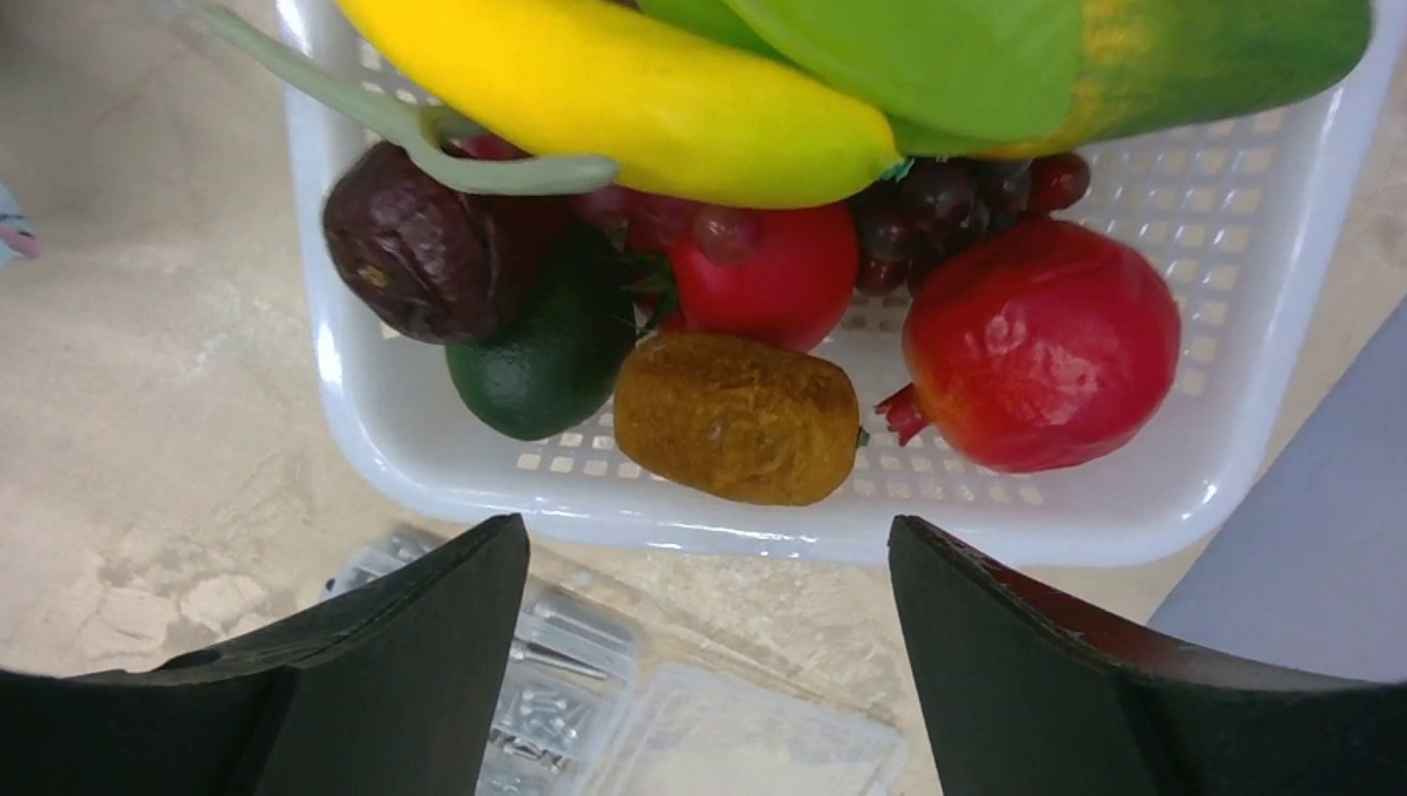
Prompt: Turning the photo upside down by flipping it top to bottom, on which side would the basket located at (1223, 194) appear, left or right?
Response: right

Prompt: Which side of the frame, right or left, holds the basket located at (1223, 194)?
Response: right

